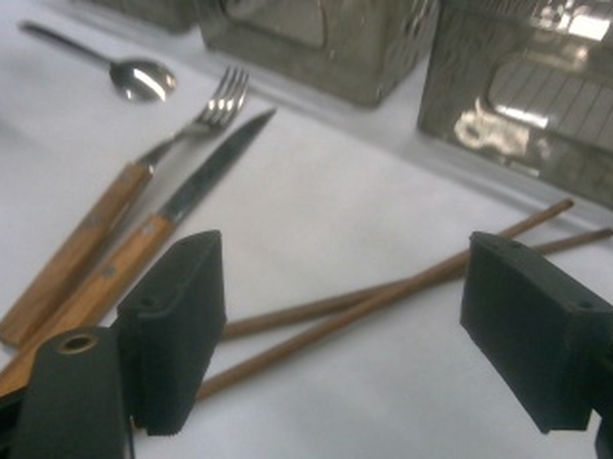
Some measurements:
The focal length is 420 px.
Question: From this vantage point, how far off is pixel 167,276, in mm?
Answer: Estimated at 79 mm.

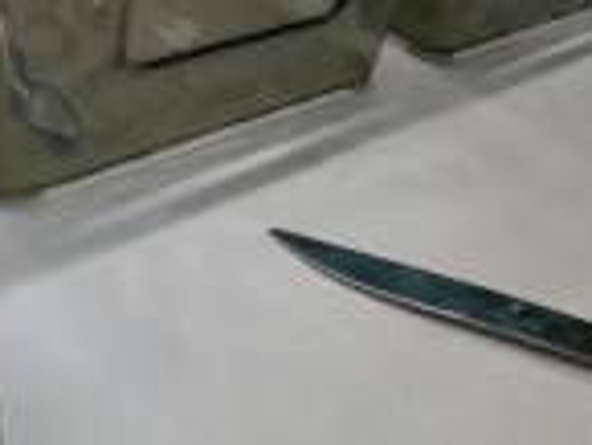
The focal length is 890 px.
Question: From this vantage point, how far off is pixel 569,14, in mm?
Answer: Estimated at 394 mm.

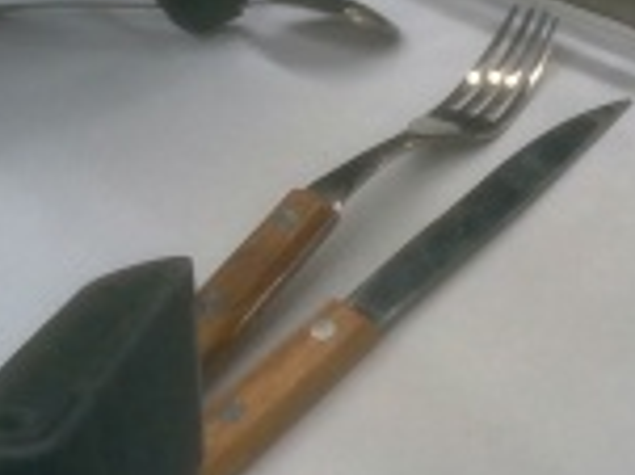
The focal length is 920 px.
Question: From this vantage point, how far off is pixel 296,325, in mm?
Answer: Estimated at 221 mm.

